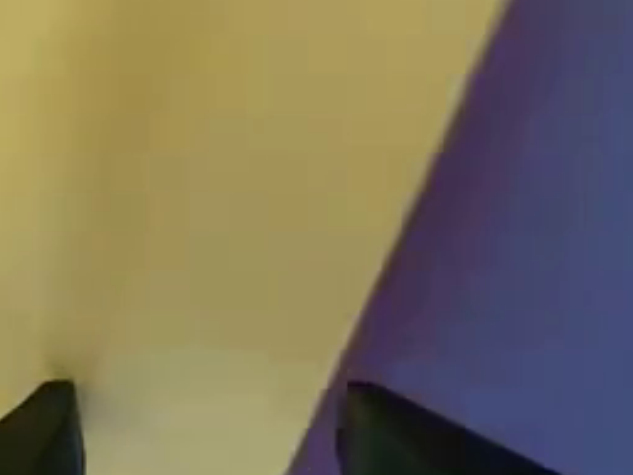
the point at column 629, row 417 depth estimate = 0.13 metres
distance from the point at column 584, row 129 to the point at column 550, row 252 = 0.02 metres
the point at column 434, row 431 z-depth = 0.09 metres
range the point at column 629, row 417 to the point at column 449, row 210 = 0.04 metres
